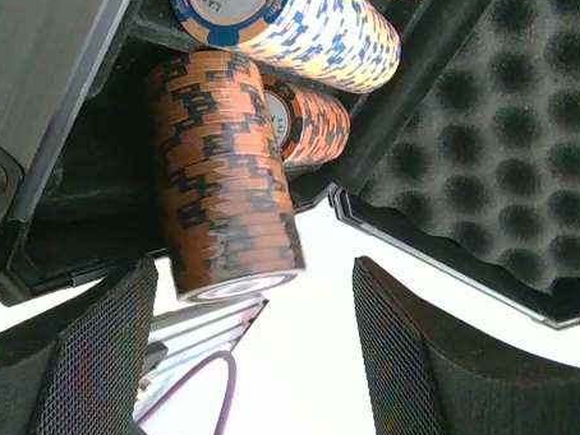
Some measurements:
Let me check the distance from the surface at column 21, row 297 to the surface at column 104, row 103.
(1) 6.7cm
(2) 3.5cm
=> 1
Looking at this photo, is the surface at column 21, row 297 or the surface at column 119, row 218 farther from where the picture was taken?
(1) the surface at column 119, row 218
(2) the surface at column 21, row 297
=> 1
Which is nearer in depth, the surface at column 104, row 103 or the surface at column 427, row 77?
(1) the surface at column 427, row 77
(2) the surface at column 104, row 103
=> 2
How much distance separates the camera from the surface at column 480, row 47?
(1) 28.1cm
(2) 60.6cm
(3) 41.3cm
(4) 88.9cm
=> 1
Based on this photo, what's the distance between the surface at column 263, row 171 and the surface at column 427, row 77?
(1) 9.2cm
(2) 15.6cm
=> 2
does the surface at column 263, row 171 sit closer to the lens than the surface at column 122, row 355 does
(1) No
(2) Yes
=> 1
